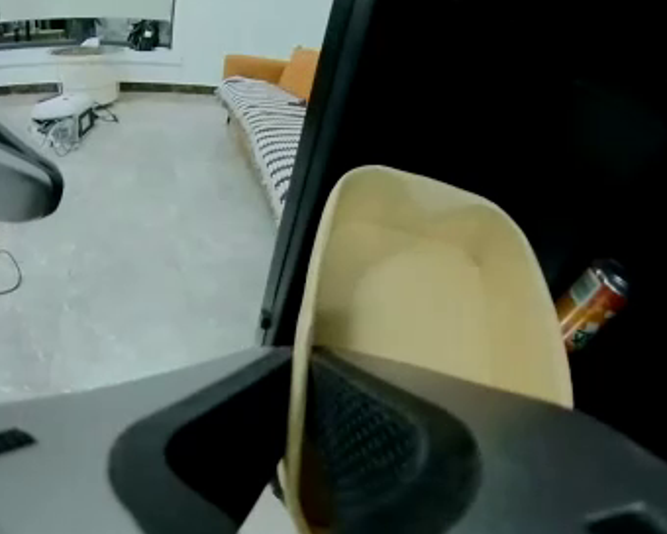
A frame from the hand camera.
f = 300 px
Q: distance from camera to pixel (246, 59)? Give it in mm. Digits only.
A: 1620
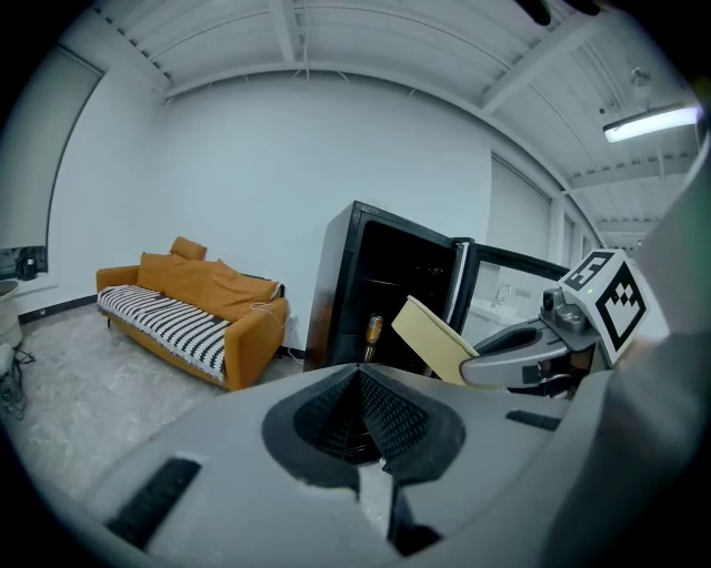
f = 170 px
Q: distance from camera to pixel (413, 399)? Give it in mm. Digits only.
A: 60
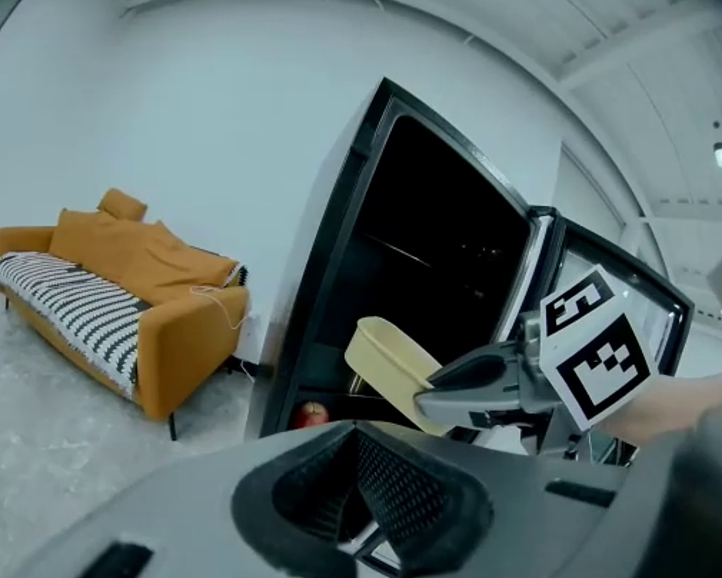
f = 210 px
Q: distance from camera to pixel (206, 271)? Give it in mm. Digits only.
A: 863
